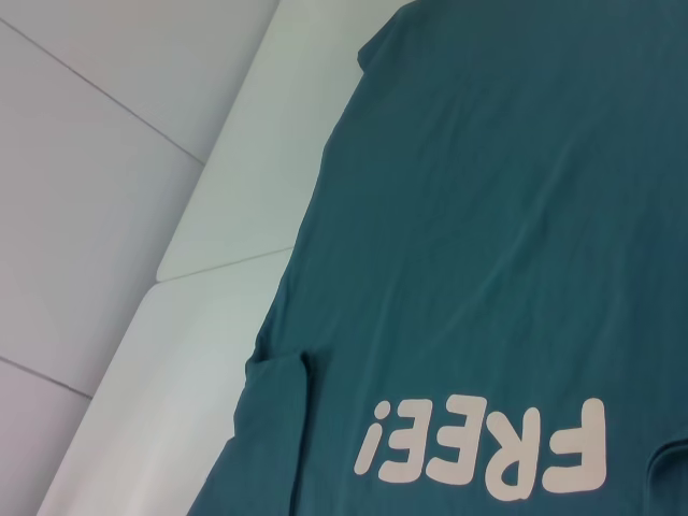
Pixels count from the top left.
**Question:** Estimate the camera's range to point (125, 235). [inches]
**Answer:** 36.0 inches

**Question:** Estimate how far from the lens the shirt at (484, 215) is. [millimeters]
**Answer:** 471 millimeters

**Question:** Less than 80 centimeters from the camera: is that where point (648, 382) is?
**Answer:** yes

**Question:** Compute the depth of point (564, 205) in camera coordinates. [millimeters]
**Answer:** 420 millimeters

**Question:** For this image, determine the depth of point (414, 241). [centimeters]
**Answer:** 51.6 centimeters

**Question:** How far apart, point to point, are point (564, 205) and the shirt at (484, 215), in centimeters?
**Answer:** 6.6 centimeters

